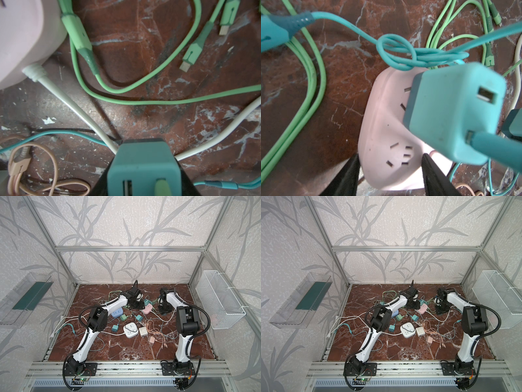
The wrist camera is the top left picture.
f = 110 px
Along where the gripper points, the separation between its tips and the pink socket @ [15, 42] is 1.2 centimetres.
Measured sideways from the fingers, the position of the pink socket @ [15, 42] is 7.5 centimetres left.
